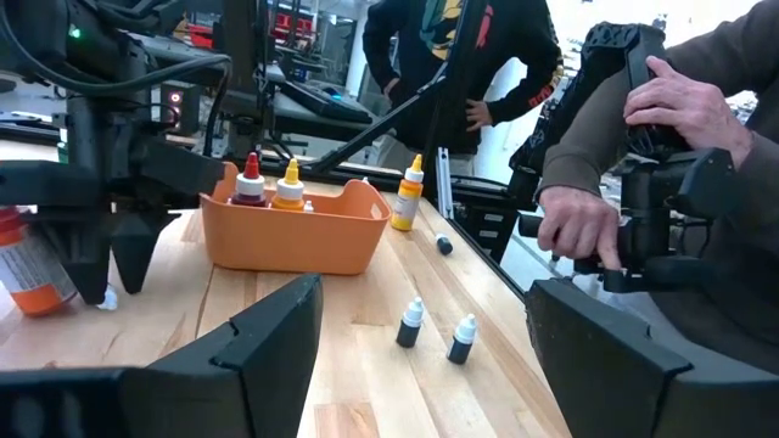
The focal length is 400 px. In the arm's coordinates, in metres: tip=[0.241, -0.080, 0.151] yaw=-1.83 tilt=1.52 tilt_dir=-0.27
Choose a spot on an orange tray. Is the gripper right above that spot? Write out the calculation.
Orange tray: at (261, 239)
Spot straight below the gripper: below the picture
Gap right in the picture ≈ -0.120 m
Gap up in the picture ≈ 0.282 m
Picture right, in the arm's axes = (cos(yaw), sin(yaw)) = (cos(-1.83), sin(-1.83)) = (-0.256, -0.967)
Picture up, in the arm's axes = (-sin(yaw), cos(yaw)) = (0.967, -0.256)
Move = gap right × picture right + gap up × picture up = -0.120 × (-0.256, -0.967) + 0.282 × (0.967, -0.256) = (0.303, 0.044) m
Target = tip + move = (0.241, -0.080) + (0.303, 0.044) = (0.544, -0.036) m
Distance to move = √(0.303² + 0.044²) = 0.306 m
Lined up (within 0.02 m)? 0.306 ≥ 0.02, so no
